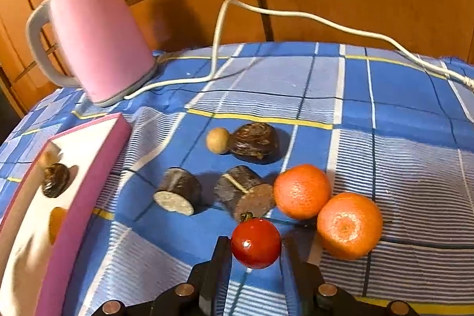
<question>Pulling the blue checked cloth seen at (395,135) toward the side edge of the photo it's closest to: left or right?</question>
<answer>right</answer>
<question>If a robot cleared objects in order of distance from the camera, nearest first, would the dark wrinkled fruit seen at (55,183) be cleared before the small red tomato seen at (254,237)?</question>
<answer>no</answer>
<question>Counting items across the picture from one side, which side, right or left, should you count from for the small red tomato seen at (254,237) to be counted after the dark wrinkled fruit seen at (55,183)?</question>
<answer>left</answer>
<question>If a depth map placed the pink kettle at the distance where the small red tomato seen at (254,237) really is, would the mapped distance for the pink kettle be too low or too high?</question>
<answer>too low</answer>
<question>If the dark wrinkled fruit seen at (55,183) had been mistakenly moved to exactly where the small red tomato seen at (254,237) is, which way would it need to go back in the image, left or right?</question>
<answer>left</answer>
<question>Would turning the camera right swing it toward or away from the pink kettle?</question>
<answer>away from</answer>
